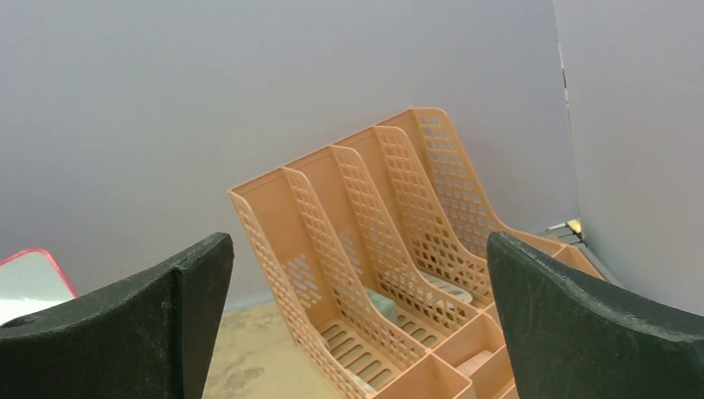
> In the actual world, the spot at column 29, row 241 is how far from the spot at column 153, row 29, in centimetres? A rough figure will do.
48 centimeters
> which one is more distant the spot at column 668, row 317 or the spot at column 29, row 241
the spot at column 29, row 241
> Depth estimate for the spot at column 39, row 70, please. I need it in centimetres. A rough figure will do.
70 centimeters
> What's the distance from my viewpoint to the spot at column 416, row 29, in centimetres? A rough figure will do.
66 centimeters
